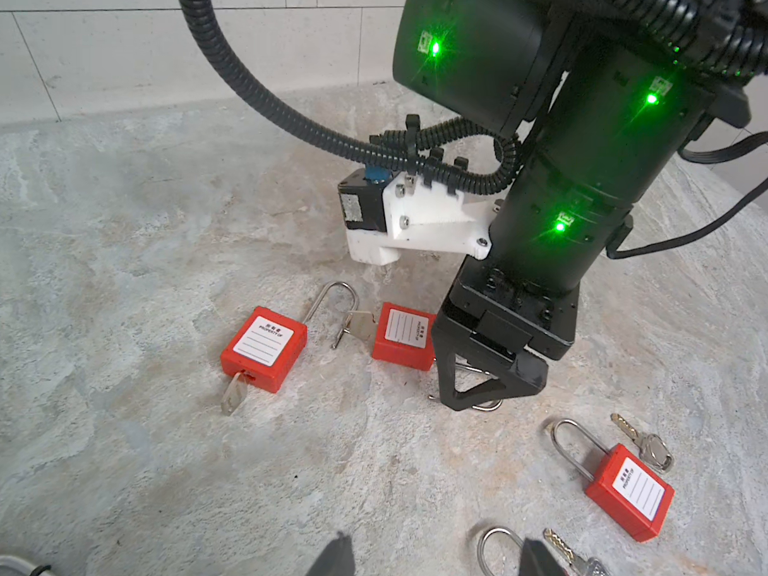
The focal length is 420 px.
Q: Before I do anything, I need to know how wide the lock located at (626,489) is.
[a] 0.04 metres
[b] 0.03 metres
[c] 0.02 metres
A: a
